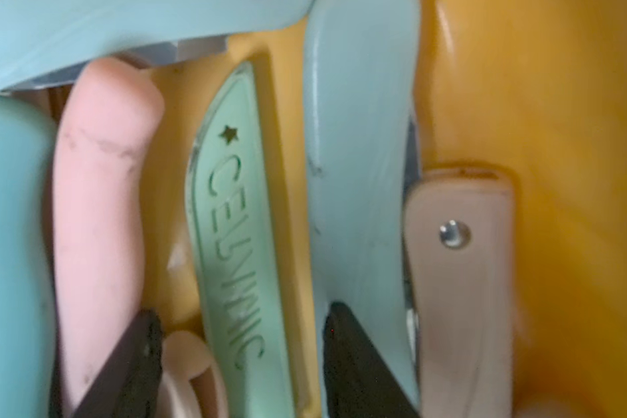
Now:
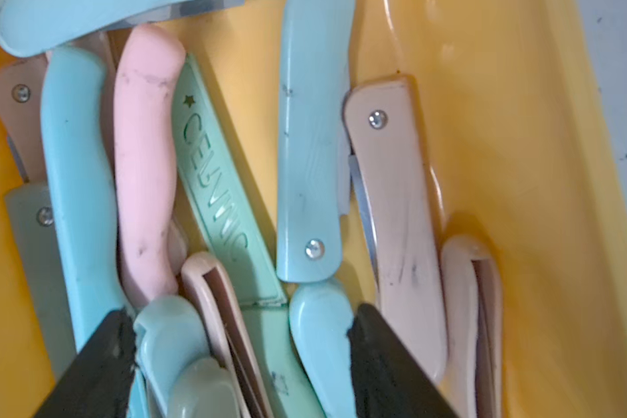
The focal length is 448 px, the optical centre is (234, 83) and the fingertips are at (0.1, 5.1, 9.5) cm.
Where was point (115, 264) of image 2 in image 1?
[49, 402]
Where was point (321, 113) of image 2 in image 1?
[370, 203]
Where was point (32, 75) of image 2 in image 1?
out of view
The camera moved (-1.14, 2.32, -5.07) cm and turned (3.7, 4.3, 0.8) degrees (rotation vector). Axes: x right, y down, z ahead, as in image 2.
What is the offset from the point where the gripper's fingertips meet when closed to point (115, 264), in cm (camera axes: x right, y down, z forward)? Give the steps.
Same point in image 1: (49, 402)
Lens distortion: small
Without the rotation = (49, 402) rotated by (-3.7, -4.3, -0.8) degrees = (3, 464)
Disparity in y = 464 - 264 = 200 px
Pixels from centre = 464 - 83 = 381 px
Depth = (focal length * move down - pixels from centre * move ahead) / disparity = (448 * 2.32 - 381 * (-5.07)) / 200 = (1039.36 - (-1931.67)) / 200 = 2971.03 / 200 = 14.9 cm
Right of the camera ~ -3.9 cm
Down from the camera ~ 5.6 cm
From the fingertips = (right, down, depth) - fingertips = (-3.9, 5.6, 14.9) - (0.1, 5.1, 9.5) = (-4.0, 0.5, 5.4) cm
Between the fingers? no
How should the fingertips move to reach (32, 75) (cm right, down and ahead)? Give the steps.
Same point in image 1: out of view, so can't triangulate
Depth by eye ~ 14.6 cm
Right of the camera = (x - centre x) * depth / focal length = (32 - 234) * 14.6 / 448 = -6.6 cm
Down from the camera = (y - centre y) * depth / focal length = (75 - 83) * 14.6 / 448 = -0.3 cm
From the fingertips = (right, down, depth) - fingertips = (-6.6, -0.3, 14.6) - (0.1, 5.1, 9.5) = (-6.7, -5.4, 5.1) cm
Between the fingers? no
